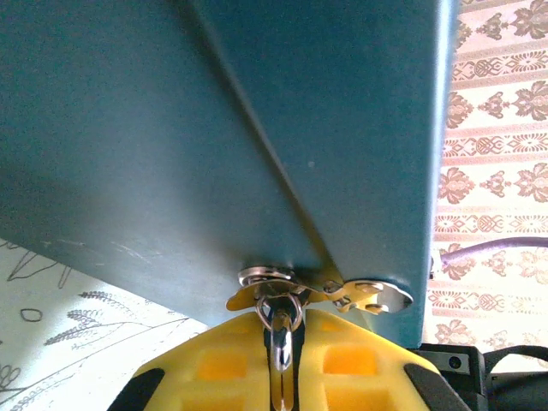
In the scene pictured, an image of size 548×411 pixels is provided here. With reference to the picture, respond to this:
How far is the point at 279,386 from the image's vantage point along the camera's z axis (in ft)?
0.212

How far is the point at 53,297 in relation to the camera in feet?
0.279

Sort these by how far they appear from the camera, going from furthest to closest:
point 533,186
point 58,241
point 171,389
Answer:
point 533,186, point 58,241, point 171,389

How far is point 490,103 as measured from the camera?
1.949 feet

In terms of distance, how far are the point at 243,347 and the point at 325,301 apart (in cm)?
3.2

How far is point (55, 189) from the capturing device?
2.46 inches

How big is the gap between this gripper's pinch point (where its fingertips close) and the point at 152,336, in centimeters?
5.3

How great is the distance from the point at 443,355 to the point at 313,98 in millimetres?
182

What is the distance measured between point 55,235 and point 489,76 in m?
0.718

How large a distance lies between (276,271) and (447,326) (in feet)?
2.150

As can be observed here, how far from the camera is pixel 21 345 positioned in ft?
0.256

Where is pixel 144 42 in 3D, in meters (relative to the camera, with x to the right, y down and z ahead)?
(-0.015, -0.018, 0.036)

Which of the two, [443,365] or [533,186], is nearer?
[443,365]

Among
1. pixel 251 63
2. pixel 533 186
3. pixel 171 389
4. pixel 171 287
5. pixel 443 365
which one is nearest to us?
pixel 251 63

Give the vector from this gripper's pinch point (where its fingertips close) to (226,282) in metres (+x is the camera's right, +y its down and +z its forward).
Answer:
(-0.016, -0.012, 0.003)

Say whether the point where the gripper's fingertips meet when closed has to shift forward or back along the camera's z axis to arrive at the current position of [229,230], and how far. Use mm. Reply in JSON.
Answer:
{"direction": "back", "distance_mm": 23}

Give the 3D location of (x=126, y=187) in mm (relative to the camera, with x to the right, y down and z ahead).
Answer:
(-28, -3, 61)

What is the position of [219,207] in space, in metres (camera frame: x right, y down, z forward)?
(-0.011, 0.000, 0.064)

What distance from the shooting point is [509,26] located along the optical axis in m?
0.584

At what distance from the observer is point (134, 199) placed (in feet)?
0.208

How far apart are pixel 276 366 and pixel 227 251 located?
0.091 feet

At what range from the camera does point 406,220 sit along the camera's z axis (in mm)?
58

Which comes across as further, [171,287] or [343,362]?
[171,287]

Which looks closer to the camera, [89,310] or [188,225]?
[188,225]

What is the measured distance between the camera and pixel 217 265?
0.086m

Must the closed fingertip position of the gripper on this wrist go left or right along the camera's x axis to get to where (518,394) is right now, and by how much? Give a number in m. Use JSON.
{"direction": "right", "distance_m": 0.140}

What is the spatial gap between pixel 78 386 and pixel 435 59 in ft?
0.367
